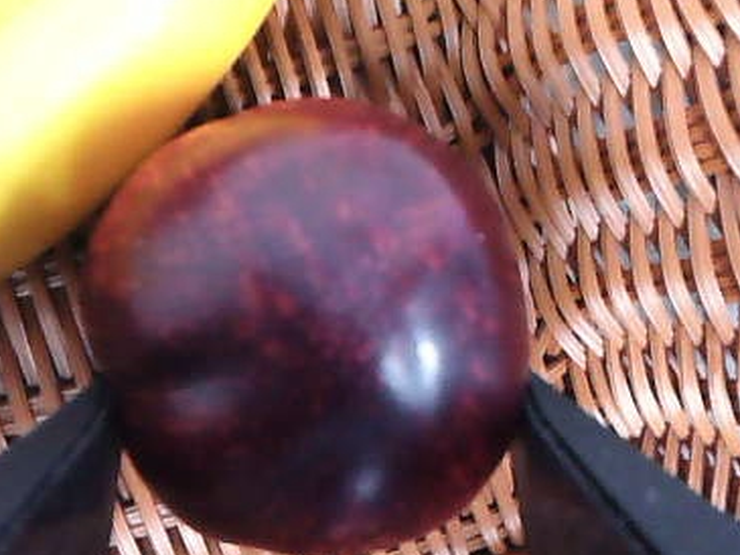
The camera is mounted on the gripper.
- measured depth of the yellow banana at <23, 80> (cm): 11
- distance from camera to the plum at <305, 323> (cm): 10
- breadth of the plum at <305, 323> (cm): 5
